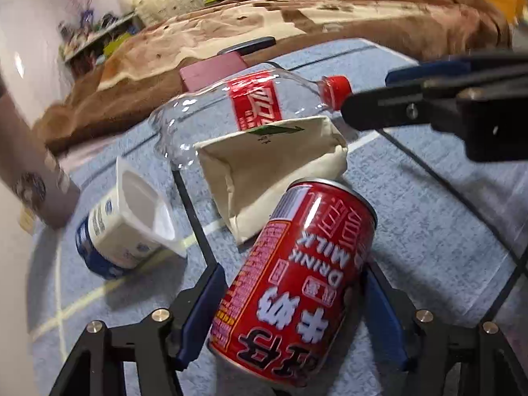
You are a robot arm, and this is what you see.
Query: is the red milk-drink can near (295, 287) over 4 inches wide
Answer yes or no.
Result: No
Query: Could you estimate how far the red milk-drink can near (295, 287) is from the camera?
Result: Around 0.087 meters
